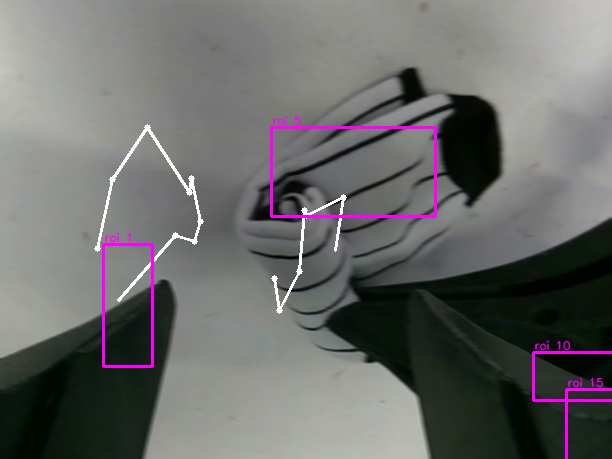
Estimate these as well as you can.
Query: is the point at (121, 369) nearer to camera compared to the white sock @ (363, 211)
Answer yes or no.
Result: yes
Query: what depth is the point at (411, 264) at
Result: roughly 233 millimeters
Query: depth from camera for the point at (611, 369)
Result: roughly 159 millimeters
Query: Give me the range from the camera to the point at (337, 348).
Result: roughly 222 millimeters
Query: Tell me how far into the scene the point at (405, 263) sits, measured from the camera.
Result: roughly 227 millimeters
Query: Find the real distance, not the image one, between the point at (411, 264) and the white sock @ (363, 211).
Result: roughly 50 millimeters
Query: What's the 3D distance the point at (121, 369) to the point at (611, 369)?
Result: roughly 151 millimeters
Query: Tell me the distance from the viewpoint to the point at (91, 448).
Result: roughly 93 millimeters
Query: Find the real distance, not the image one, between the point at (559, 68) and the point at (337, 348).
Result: roughly 157 millimeters
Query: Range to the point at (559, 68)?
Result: roughly 212 millimeters
